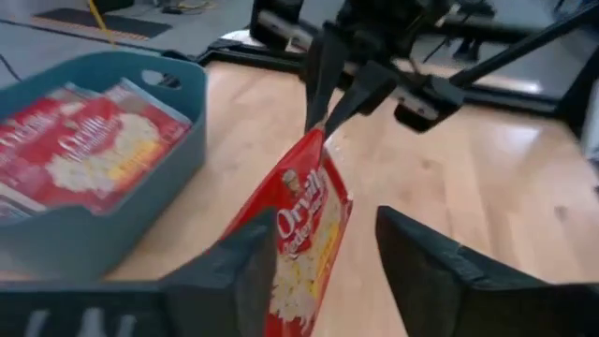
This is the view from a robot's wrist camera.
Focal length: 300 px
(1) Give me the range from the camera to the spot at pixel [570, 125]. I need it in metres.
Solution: Looks like 0.561 m.
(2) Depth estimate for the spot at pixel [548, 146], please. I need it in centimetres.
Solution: Looks like 51.3 cm.
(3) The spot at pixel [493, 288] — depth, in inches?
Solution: Depth: 2.0 in.
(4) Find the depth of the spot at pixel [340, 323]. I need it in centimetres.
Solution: That's 28.1 cm.
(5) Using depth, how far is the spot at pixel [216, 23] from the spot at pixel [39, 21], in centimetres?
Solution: Roughly 181.9 cm in a straight line.
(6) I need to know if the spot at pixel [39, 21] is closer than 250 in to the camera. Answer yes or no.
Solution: yes
